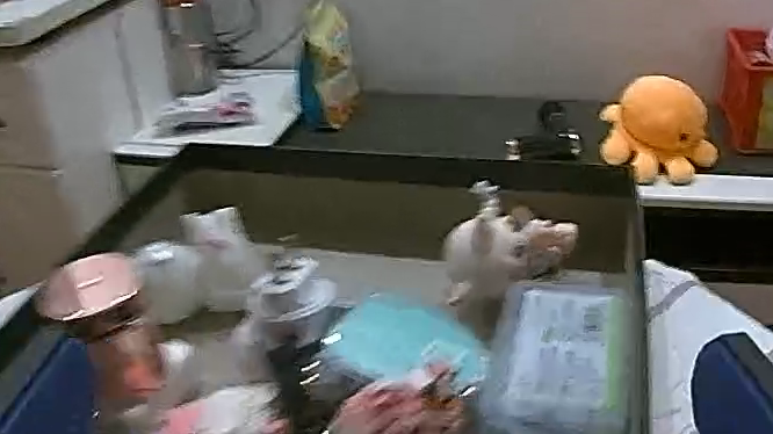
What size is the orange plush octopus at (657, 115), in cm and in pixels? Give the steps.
Real size: about 15.2 cm
Edge pixels: (657, 75), (659, 173)
Apparent size = sqrt((659 - 657)^2 + (173 - 75)^2) = 98 px
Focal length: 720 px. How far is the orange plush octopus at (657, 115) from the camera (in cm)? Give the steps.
Distance = focal length * real size / apparent size = 720 * 15.2 / 98 = 111.7 cm
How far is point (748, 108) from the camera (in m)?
1.08
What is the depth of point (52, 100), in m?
1.07
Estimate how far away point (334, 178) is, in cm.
42.2
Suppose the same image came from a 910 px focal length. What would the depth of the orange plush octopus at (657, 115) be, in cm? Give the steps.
Distance = focal length * real size / apparent size = 910 * 15.2 / 98 = 141.1 cm
